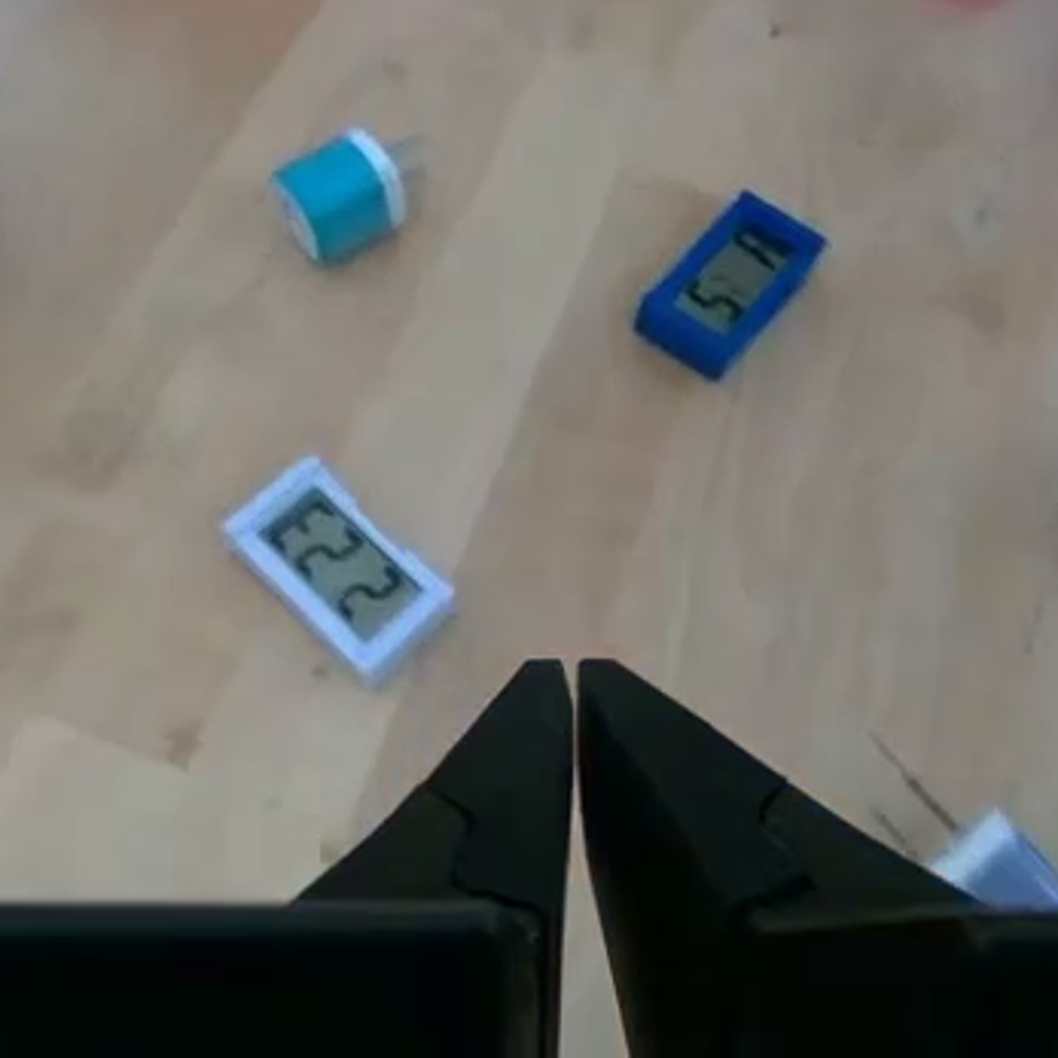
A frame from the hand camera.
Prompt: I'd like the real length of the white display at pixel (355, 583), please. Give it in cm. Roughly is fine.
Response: 6

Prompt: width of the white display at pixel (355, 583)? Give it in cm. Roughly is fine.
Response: 3

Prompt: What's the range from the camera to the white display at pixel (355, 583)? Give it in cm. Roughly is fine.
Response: 28

